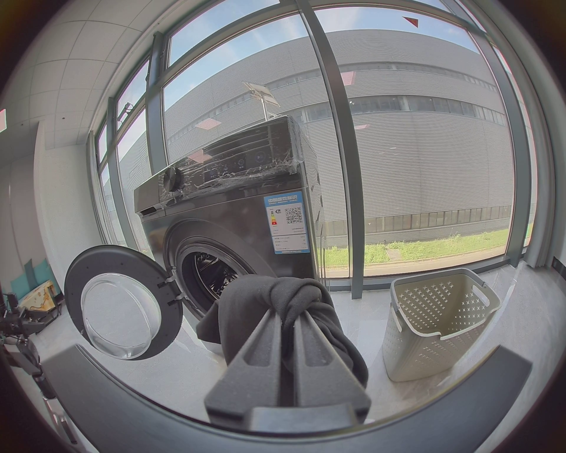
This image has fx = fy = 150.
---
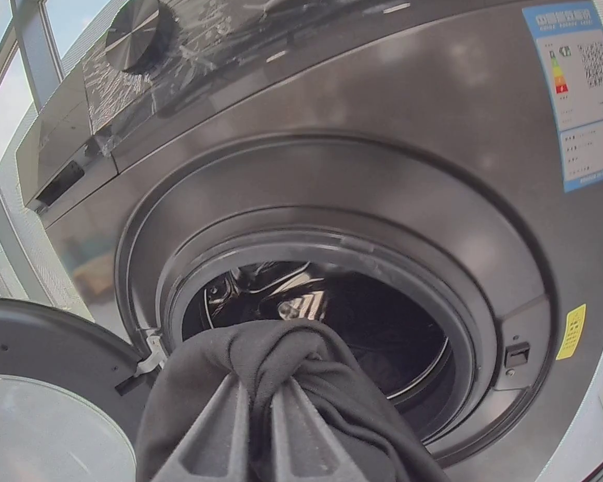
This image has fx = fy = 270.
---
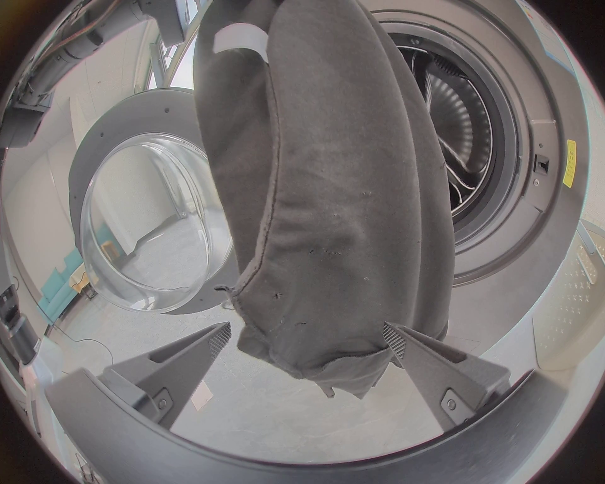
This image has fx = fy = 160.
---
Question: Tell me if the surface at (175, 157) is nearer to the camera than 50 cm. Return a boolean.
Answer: true

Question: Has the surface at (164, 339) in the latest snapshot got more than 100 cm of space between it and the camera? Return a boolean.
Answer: false

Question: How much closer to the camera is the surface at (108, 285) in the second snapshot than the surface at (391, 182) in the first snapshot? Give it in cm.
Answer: 41.9 cm

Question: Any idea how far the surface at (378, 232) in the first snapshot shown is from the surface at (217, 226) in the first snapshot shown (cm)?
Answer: 83.8 cm

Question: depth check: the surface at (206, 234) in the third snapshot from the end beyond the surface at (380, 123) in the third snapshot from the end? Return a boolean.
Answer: false

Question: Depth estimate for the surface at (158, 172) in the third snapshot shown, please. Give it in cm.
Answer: 19.6 cm

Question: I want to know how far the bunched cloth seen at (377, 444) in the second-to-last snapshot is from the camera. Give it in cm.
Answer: 7.9 cm

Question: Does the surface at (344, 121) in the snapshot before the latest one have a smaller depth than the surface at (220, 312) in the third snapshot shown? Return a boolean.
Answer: true

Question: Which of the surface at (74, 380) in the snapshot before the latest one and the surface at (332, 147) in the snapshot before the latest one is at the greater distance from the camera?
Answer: the surface at (74, 380) in the snapshot before the latest one

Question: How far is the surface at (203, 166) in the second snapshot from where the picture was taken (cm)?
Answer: 18.0 cm

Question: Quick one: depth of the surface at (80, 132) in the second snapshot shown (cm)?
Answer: 17.7 cm

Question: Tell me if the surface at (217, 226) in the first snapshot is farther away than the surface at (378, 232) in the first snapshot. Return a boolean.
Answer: false

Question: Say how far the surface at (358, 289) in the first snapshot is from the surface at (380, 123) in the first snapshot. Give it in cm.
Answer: 92.6 cm

